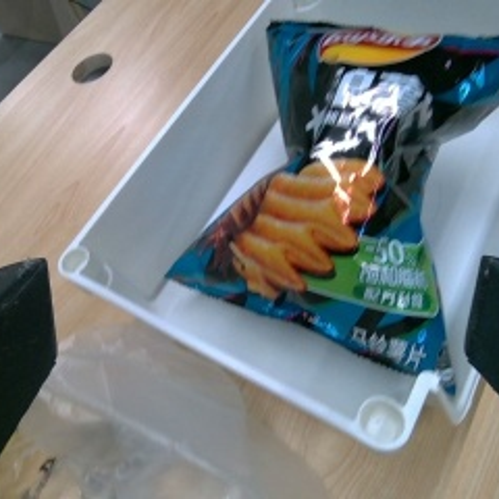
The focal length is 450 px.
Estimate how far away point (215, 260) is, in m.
0.252
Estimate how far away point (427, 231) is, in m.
0.284
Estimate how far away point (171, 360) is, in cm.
26.4
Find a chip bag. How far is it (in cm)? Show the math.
Location: (312, 254)
Edges: (311, 329), (430, 36)
Size in the image = √((430 - 311)² + (329 - 36)²) = 316 px
Physical size ≈ 15.5 cm
Depth = focal length · physical size / size in the image = 450 · 15.5 / 316 = 22.1 cm
